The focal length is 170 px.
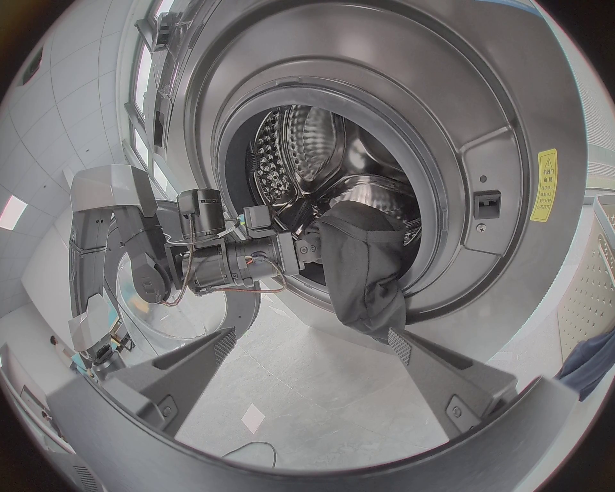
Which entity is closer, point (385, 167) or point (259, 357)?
point (385, 167)

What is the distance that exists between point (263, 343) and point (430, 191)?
673 mm

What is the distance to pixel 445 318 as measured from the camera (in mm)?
173

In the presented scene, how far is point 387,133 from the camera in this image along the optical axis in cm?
9.3

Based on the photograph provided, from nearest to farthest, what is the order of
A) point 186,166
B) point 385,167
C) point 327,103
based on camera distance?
point 327,103 < point 186,166 < point 385,167

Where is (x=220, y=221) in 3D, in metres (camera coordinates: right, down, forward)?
(-0.103, -0.029, 0.181)

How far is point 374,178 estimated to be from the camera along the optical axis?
39.6cm

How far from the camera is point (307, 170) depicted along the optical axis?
487 millimetres

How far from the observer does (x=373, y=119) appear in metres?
0.091

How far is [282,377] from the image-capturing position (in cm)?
42.9

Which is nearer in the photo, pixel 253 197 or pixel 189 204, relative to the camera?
pixel 189 204

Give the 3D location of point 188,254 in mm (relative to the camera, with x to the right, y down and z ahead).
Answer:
(-149, 11, 180)

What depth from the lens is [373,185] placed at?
1.355ft

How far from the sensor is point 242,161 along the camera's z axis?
23.4cm

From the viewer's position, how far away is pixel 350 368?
1.264ft

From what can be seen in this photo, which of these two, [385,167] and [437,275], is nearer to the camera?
[437,275]

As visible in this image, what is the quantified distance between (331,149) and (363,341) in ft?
1.720

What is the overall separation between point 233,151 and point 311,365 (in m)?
0.556

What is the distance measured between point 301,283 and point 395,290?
0.219 m

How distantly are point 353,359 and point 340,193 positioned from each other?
48.7 cm

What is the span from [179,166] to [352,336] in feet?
1.887

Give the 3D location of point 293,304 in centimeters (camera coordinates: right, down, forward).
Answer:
(-4.3, 17.8, 48.5)

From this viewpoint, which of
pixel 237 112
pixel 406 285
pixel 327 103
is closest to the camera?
pixel 327 103
